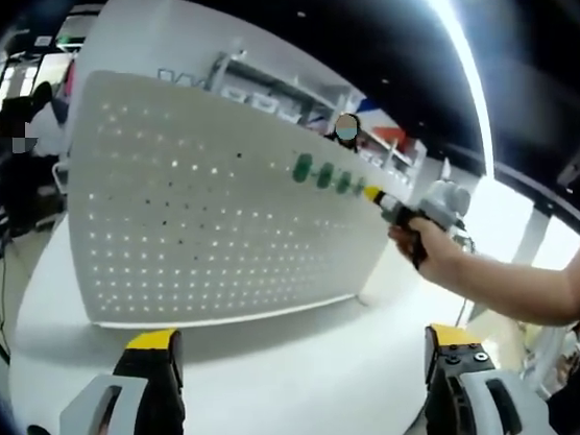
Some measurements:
Of the two, the white table at <276, 375> and the point at <432, 144>, which is closest to the camera?
[a] the point at <432, 144>
[b] the white table at <276, 375>
b
Depth estimate for the point at <252, 90>, please.
[a] 2.40 meters
[b] 4.72 meters
a
Say the depth of the point at <417, 168>.
[a] 4.43 meters
[b] 2.19 meters
[c] 3.12 meters
[d] 6.29 meters
a
Which of the point at <146, 138> or the white pegboard at <203, 217> is the shorter distance from the camera?
[a] the white pegboard at <203, 217>
[b] the point at <146, 138>
b
Which object, the point at <406, 149> or the point at <330, 379>, has more distance to the camera?
[a] the point at <406, 149>
[b] the point at <330, 379>
a
Measure the straight-line distance from the white pegboard at <203, 217> to the point at <330, 379>.
[a] 0.36 meters
[b] 0.58 meters
a
